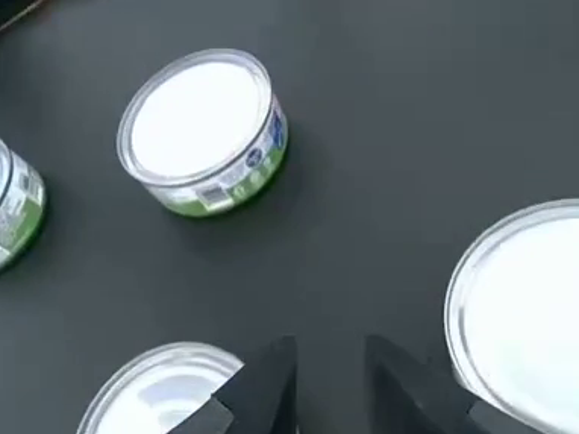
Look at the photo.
Q1. In the real world, how wide is the white-topped can at (202, 134)?
A1. approx. 8.0 centimeters

Q2. Can you tell how far the white-topped can at (202, 134) is from the camera?
A2. approx. 23.9 centimeters

